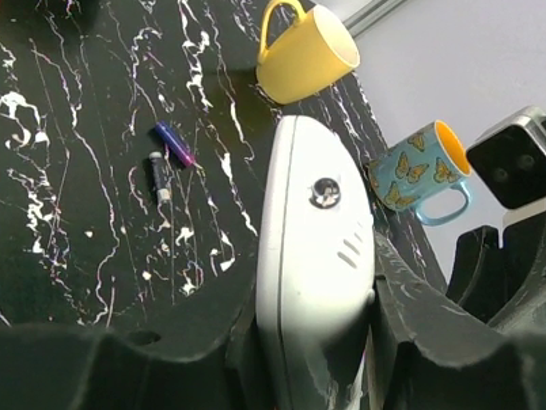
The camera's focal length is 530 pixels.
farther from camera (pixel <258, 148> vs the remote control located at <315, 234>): pixel <258, 148>
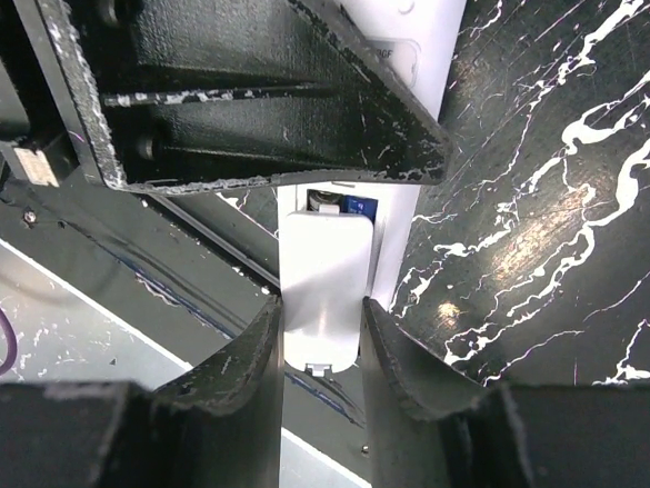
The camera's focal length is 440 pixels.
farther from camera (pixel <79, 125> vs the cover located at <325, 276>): cover located at <325, 276>
